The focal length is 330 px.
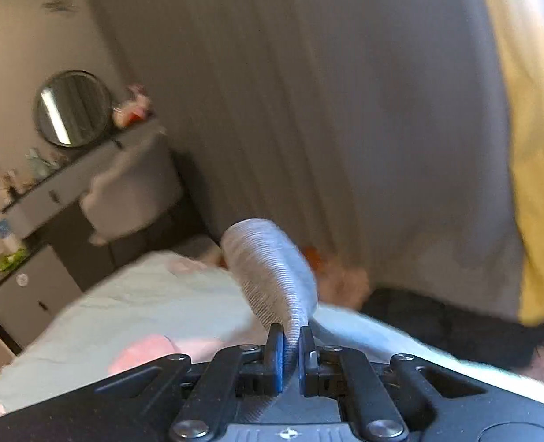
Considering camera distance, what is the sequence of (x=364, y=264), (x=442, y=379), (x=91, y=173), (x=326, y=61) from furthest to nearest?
(x=91, y=173)
(x=364, y=264)
(x=326, y=61)
(x=442, y=379)

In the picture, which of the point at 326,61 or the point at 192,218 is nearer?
the point at 326,61

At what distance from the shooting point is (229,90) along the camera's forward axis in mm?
1054

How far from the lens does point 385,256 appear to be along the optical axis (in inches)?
36.41

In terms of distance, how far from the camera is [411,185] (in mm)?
777

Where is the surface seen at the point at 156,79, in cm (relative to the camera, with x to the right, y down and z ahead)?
(-51.2, -63.7, 130.8)

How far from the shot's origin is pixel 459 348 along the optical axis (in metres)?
0.564

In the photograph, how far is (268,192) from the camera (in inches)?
48.00

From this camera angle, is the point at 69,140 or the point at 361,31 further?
the point at 69,140

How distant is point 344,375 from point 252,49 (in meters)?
0.983

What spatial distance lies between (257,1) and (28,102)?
51.02 inches

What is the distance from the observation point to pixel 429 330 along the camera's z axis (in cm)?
62.8

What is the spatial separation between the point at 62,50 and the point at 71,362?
172.6 centimetres

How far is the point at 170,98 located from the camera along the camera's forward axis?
130.8 cm

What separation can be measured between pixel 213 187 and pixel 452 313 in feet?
3.645

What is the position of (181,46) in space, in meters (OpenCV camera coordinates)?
(-0.341, -0.659, 1.084)

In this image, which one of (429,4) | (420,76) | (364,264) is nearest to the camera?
(429,4)

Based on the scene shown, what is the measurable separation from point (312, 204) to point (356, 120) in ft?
1.218

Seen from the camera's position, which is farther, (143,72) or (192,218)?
(192,218)

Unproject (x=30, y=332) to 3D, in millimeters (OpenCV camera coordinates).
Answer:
(-1080, 452, 1109)

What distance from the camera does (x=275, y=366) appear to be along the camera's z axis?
0.293ft

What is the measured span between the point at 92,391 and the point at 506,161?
2.550 ft

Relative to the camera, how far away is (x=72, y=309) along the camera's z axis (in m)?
0.514
